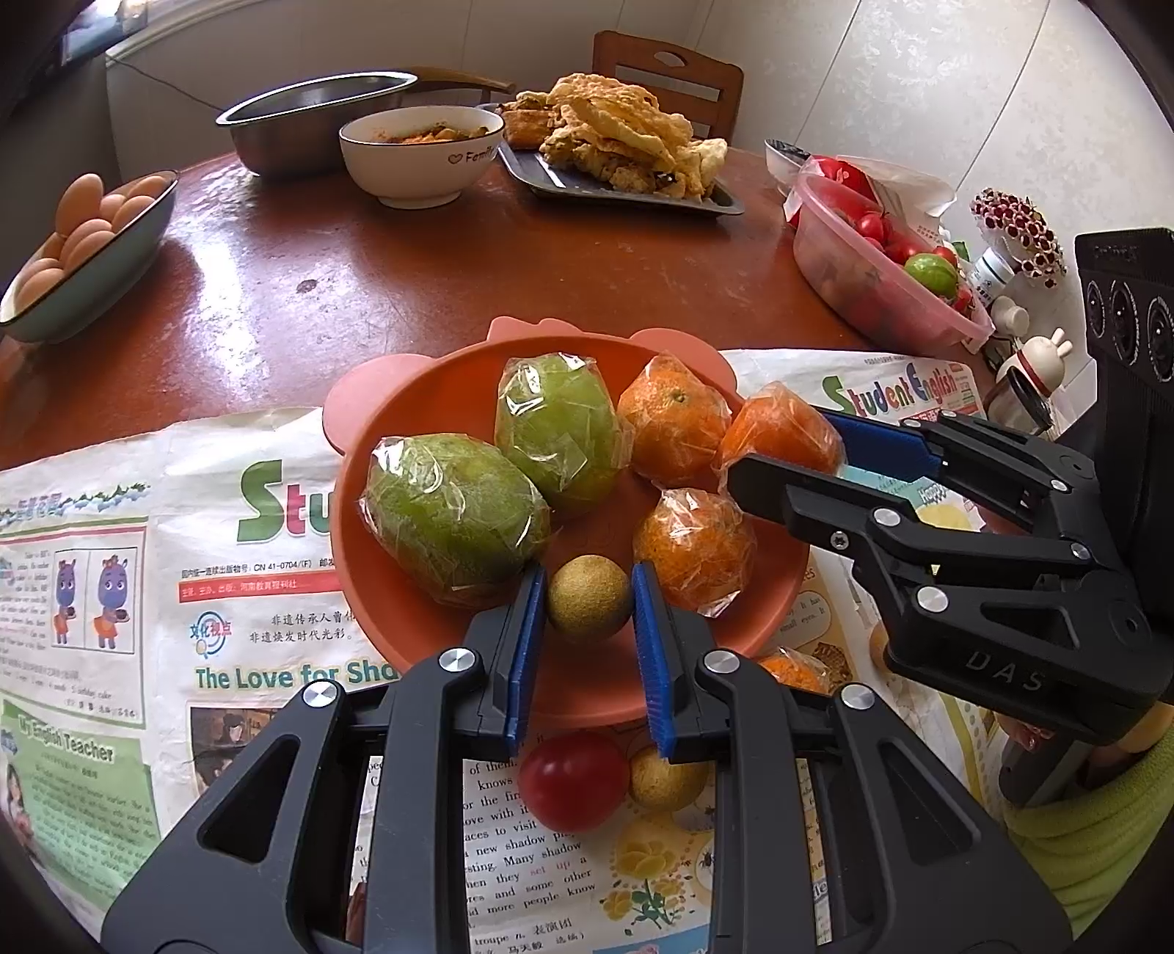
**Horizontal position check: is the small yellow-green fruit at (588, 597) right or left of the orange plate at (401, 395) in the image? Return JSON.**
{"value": "right"}

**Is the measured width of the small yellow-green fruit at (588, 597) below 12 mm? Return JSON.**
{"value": false}

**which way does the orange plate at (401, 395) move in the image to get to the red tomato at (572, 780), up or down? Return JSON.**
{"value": "down"}

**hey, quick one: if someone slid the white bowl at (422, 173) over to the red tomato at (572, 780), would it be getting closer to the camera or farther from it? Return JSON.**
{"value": "closer"}

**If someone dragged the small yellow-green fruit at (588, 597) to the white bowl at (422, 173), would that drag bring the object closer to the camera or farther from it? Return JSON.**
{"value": "farther"}

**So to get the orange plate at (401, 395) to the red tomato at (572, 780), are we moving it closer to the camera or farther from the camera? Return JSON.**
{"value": "closer"}

